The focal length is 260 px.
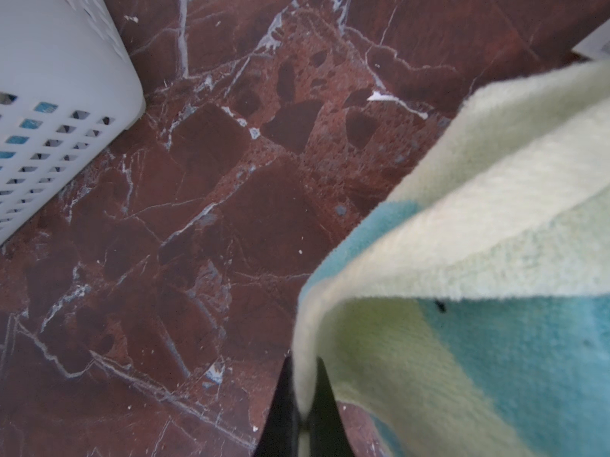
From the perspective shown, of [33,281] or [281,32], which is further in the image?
[33,281]

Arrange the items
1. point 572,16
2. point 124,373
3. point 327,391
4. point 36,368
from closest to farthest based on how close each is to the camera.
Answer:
point 327,391 → point 572,16 → point 124,373 → point 36,368

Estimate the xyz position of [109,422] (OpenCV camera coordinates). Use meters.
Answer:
(-0.120, 0.112, 0.160)

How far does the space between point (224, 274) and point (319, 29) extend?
12.4 centimetres

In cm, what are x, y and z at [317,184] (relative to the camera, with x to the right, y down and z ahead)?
(0.6, -2.0, 12.4)

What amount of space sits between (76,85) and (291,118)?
9.2 cm

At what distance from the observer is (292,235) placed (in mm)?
127

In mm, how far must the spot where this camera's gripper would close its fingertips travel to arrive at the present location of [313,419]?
29

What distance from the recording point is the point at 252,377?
0.132 meters

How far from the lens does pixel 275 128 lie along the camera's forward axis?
0.130m

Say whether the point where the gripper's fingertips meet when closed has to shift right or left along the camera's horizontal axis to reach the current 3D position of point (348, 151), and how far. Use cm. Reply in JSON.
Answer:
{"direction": "right", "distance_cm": 2.0}

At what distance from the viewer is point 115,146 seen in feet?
0.528

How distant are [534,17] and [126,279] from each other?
233 mm

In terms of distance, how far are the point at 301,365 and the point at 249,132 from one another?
0.106m

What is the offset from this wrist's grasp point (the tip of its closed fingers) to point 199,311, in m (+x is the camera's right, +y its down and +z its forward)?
(-0.058, -0.008, 0.048)

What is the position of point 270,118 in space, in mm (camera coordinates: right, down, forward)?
(-17, -52, 131)

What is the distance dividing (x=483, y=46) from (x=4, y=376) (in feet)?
1.144

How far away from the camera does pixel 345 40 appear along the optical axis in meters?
0.120

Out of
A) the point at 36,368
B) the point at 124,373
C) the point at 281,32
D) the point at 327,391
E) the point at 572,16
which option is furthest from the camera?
the point at 36,368

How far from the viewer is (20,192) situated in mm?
142

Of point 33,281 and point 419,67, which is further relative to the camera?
point 33,281

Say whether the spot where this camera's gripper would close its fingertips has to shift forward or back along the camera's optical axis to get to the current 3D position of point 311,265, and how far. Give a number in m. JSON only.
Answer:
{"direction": "forward", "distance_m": 0.029}

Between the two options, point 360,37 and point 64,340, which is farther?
point 64,340

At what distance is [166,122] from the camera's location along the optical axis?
15.0 cm

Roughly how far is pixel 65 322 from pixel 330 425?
19.8 cm

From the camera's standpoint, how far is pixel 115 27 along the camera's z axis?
0.148 meters

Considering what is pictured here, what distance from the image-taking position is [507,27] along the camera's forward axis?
102 millimetres
